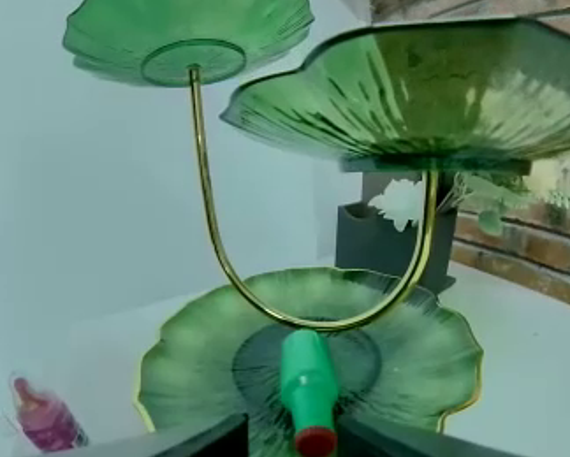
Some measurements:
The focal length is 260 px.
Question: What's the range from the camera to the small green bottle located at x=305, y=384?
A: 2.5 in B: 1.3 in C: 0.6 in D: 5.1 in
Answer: D: 5.1 in

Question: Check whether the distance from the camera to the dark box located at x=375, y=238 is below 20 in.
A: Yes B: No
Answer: A: Yes

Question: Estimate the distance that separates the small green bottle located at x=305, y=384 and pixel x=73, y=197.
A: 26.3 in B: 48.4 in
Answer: A: 26.3 in

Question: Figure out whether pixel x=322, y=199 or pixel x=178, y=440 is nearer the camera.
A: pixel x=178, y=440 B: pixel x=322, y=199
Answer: A: pixel x=178, y=440

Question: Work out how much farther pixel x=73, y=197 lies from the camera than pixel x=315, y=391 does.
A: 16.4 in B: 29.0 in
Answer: A: 16.4 in

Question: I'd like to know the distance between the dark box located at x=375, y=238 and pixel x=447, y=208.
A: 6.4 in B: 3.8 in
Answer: B: 3.8 in

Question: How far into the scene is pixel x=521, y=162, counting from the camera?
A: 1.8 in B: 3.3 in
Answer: B: 3.3 in

